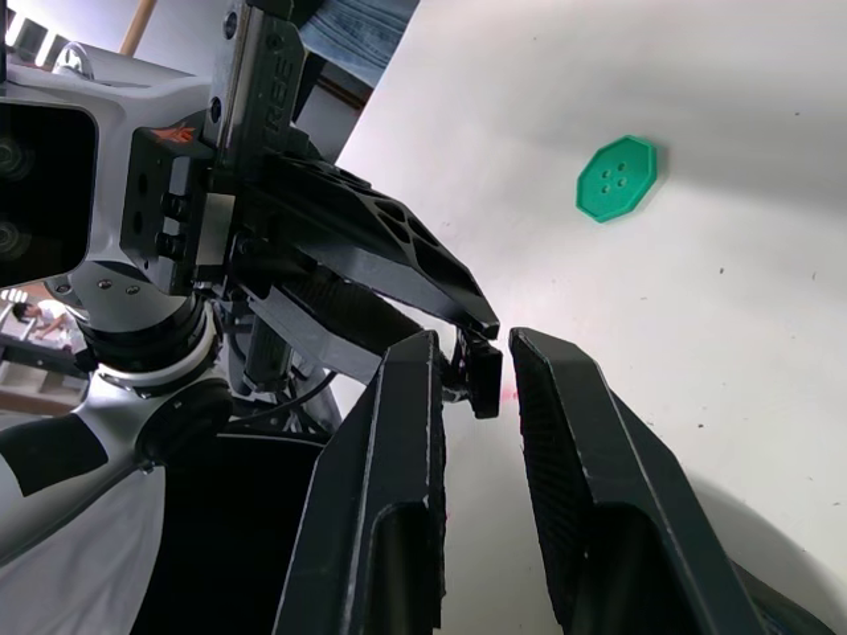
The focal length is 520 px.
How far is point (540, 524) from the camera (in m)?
0.075
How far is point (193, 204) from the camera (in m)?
0.129
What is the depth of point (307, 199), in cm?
12.8
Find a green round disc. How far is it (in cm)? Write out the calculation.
Location: (618, 179)
Edges: (590, 216), (645, 140)
Size in the image = sqrt((645 - 590)**2 + (216 - 140)**2) = 94 px
Physical size ~ 4.5 cm
Depth = focal length * physical size / size in the image = 520 * 4.5 / 94 = 24.9 cm
